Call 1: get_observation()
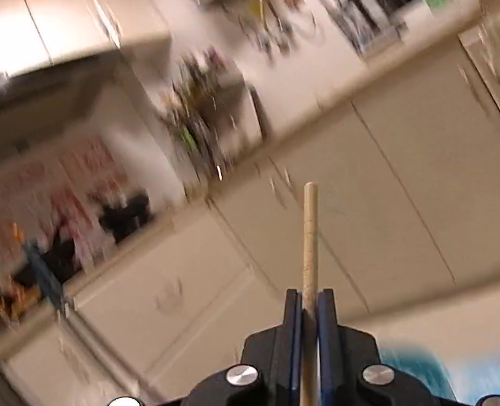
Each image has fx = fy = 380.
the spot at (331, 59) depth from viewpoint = 158.7 centimetres
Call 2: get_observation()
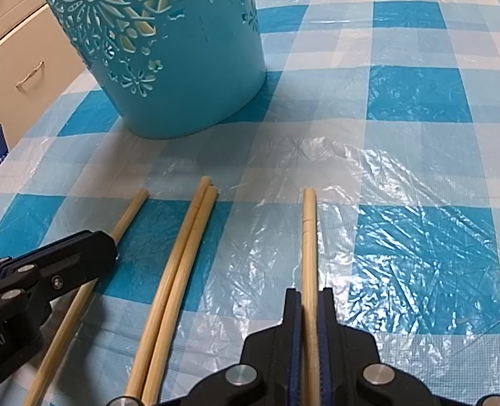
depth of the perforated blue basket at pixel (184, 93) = 19.9 centimetres
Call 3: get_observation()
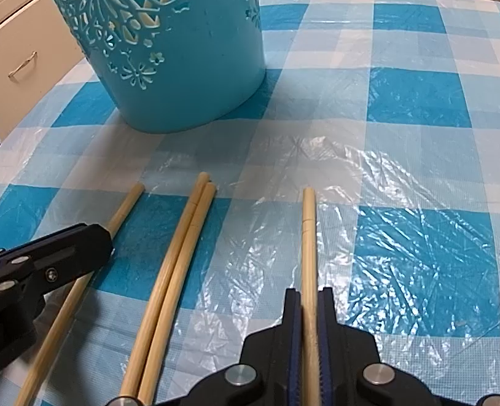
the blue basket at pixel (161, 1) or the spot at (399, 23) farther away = the spot at (399, 23)
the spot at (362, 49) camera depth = 23.8 centimetres
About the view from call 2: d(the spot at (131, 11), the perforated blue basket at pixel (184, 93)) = 5.7 centimetres
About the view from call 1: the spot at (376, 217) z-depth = 118.3 centimetres
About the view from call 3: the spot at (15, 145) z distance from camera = 26.1 centimetres
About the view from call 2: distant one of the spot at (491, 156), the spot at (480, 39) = the spot at (480, 39)
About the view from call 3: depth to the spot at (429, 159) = 16.3 centimetres
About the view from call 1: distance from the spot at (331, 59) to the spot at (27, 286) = 158.6 centimetres
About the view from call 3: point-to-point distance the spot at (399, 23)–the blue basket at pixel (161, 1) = 19.4 centimetres
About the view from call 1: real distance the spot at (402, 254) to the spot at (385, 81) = 57.5 centimetres
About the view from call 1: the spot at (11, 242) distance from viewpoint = 147.4 centimetres
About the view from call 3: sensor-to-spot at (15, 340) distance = 9.1 centimetres
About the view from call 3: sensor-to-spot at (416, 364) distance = 10.8 centimetres
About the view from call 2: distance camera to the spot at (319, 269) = 14.1 centimetres
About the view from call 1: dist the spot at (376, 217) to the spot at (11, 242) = 154.4 centimetres
